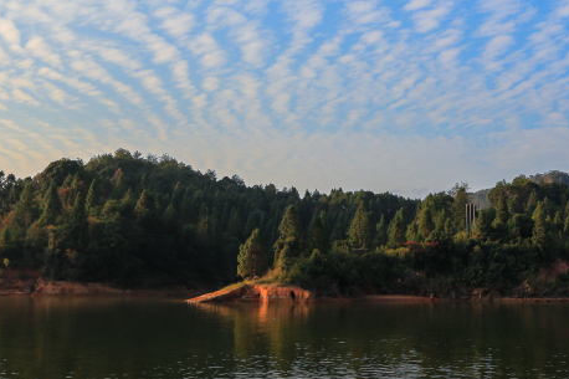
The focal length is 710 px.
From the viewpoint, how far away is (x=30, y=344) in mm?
82190

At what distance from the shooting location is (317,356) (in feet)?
238

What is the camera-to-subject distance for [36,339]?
87.1 m

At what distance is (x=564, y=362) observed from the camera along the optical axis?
213ft

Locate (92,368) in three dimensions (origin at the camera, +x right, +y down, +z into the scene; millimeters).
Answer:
(-15187, 14471, 64722)

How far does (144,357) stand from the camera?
71921mm

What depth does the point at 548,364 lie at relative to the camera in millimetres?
63588

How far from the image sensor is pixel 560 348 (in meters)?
75.1

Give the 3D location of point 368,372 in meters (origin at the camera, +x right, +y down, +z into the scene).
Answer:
(7.43, 15.34, 62.23)

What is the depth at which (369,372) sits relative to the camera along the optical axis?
6222 cm

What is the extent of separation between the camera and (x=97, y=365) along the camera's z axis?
217ft
